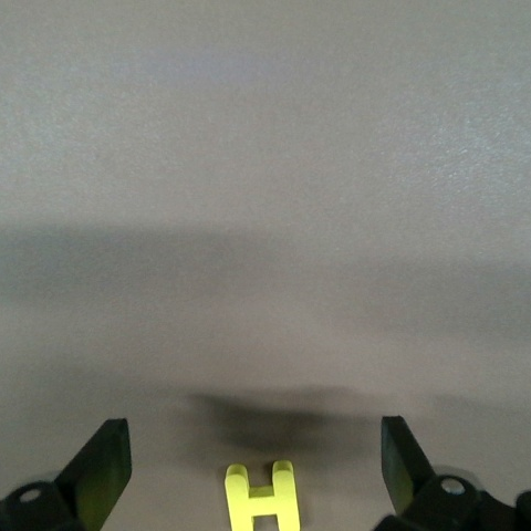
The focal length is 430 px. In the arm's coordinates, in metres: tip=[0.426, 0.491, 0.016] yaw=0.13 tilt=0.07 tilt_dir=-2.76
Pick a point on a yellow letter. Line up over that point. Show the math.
Yellow letter: at (249, 502)
Where the gripper would land: (261, 401)
Gap right in the picture ≈ -0.004 m
Gap up in the picture ≈ -0.042 m
Picture right, in the arm's axes = (cos(yaw), sin(yaw)) = (cos(0.13), sin(0.13)) = (0.992, 0.130)
Picture up, in the arm's axes = (-sin(yaw), cos(yaw)) = (-0.130, 0.992)
Move = gap right × picture right + gap up × picture up = -0.004 × (0.992, 0.130) + (-0.042) × (-0.130, 0.992) = (0.001, -0.042) m
New position = tip + move = (0.426, 0.491) + (0.001, -0.042) = (0.427, 0.449) m
Distance to move = √(0.001² + (-0.042)²) = 0.042 m
Lined up already (within 0.02 m)? 0.042 ≥ 0.02, so no
